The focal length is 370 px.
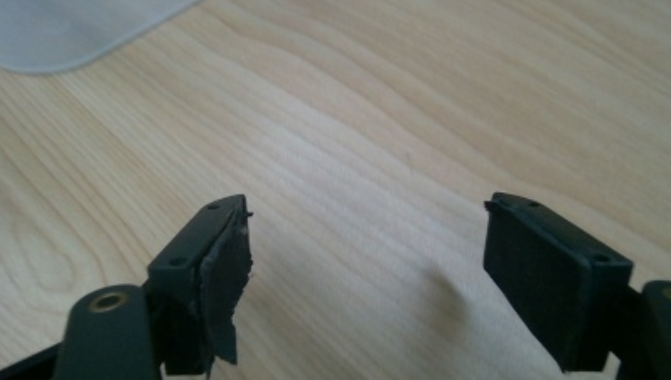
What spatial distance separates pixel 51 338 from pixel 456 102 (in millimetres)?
161

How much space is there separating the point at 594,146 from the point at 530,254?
0.330 ft

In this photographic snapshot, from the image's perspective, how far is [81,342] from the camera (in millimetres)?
53

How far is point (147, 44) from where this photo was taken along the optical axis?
159 millimetres

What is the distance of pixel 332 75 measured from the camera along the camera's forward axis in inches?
6.18

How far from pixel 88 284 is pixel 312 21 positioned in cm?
14.1

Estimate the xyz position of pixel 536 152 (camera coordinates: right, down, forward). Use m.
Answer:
(0.080, -0.015, 0.144)

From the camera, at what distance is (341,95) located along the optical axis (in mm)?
152

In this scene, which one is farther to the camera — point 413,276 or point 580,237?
point 413,276

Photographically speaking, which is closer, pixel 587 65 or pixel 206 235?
pixel 206 235

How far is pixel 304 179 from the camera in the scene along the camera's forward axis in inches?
5.19

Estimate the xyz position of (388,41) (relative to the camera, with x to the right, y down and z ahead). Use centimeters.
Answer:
(2.5, -6.9, 17.0)

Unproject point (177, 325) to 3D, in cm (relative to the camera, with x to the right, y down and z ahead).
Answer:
(-2.7, 2.3, 6.3)

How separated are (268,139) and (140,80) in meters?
0.061

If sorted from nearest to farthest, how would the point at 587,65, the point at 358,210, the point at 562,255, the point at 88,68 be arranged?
the point at 562,255 → the point at 358,210 → the point at 88,68 → the point at 587,65

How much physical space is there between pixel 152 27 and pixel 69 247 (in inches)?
4.07

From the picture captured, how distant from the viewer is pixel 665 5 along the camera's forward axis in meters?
0.197

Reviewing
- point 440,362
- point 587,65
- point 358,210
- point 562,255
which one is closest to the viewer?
point 562,255

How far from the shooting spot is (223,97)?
14.8 centimetres

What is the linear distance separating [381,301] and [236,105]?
0.093 metres

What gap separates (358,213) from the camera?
0.127 meters

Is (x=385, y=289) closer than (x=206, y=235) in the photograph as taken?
No

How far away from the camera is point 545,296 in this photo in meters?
0.073
